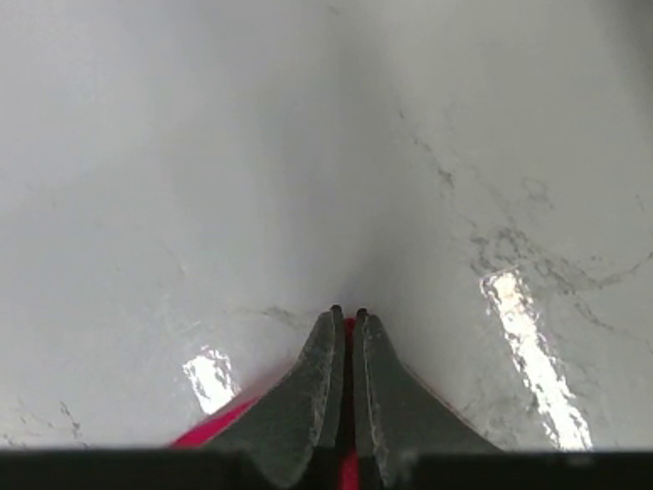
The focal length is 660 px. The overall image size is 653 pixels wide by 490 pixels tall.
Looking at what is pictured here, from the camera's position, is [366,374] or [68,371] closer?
[366,374]

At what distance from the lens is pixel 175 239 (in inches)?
6.11

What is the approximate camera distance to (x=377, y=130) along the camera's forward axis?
0.148 meters

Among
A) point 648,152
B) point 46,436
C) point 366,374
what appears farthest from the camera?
point 46,436

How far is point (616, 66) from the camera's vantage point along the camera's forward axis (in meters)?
0.141

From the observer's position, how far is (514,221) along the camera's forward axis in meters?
0.147

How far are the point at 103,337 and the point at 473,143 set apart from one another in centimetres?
9.8

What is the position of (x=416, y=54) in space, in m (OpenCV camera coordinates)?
(0.020, -0.042, 0.145)

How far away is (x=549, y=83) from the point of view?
14.3 centimetres

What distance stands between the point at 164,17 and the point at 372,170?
0.058 metres

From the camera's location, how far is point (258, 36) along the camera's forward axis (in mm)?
148

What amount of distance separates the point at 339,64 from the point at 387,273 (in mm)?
48

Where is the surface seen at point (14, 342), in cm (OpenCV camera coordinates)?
(-7.5, 2.4, 16.2)

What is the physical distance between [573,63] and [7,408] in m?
0.156

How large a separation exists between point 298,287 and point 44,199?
0.063 m

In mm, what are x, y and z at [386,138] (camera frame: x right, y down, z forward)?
(14, -24, 148)

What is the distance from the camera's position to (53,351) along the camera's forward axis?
0.530 feet

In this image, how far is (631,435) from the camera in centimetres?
15.0

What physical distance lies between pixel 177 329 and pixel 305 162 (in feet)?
0.163

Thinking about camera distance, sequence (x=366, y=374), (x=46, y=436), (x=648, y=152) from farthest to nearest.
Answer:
(x=46, y=436) > (x=648, y=152) > (x=366, y=374)

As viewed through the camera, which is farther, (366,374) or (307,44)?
(307,44)

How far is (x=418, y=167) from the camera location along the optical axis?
0.485 ft
